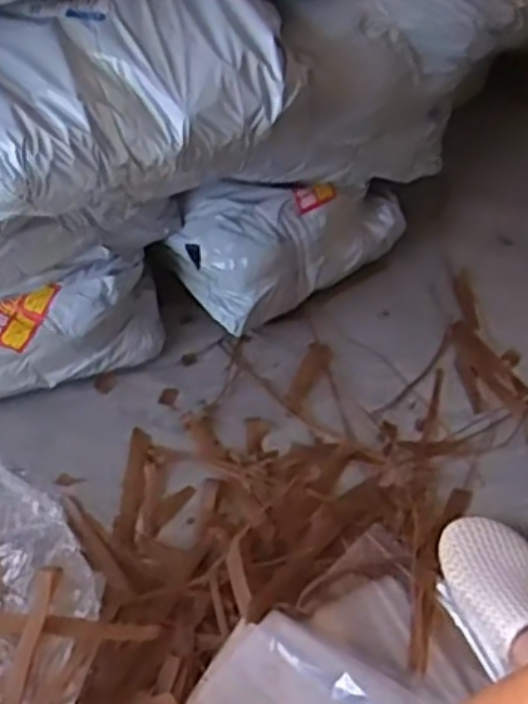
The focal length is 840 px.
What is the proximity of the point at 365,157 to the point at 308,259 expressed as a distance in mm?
127

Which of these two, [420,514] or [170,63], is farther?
[420,514]

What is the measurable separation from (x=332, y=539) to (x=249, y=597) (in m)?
0.100

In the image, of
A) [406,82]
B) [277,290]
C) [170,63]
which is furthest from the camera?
[277,290]

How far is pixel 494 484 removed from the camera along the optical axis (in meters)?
0.870

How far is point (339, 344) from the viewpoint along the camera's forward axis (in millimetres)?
966

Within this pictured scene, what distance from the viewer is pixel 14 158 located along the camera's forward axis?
652 millimetres

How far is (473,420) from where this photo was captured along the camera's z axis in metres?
0.914

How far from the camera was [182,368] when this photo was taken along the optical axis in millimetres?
937

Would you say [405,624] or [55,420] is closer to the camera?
[405,624]

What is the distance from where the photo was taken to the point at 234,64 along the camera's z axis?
0.700m

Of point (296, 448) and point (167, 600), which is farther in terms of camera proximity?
point (296, 448)

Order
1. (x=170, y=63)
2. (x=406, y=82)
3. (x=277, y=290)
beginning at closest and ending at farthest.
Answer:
(x=170, y=63)
(x=406, y=82)
(x=277, y=290)

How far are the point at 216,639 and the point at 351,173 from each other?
495mm

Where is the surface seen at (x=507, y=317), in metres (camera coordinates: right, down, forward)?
(0.280, -0.040, 0.992)

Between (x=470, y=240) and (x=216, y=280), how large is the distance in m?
0.352

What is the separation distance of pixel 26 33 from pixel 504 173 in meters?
0.662

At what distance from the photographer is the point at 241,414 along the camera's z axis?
90.9cm

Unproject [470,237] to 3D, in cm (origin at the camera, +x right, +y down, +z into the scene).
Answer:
(25.8, -14.4, 106.8)

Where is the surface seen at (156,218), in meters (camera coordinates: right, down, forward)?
(-0.114, -0.143, 0.889)

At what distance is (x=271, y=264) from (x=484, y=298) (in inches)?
10.71

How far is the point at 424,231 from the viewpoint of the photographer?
3.436ft

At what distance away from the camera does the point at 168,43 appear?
0.709 metres
